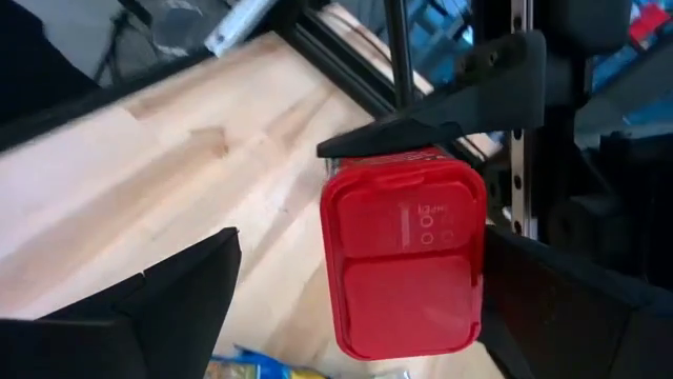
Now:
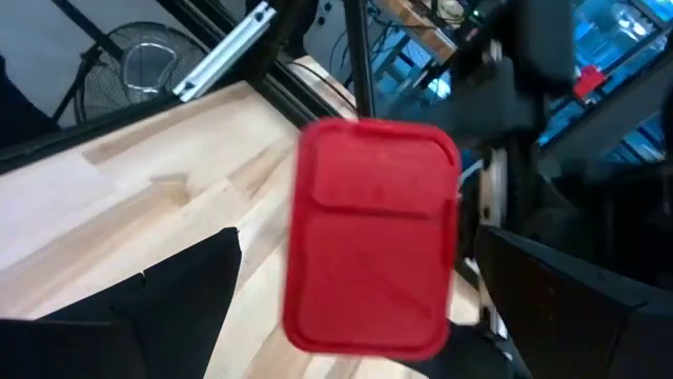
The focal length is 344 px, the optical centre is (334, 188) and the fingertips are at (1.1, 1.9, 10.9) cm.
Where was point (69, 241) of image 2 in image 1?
[124, 190]
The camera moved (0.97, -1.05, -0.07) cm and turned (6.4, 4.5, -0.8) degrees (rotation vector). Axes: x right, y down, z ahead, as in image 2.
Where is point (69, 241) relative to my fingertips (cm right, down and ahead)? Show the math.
Same point in image 1: (124, 190)
Lens distortion: small, but the point shifts too little to triangulate reliably
Estimated depth ≈ 24.9 cm
Right of the camera ≈ -19.4 cm
Down from the camera ≈ 3.9 cm
Offset = (right, down, depth) − fingertips = (-19.4, 3.9, 24.9) − (1.1, 1.9, 10.9) = (-20.5, 2.0, 14.0) cm
Would closing now pinch that exact spot? no
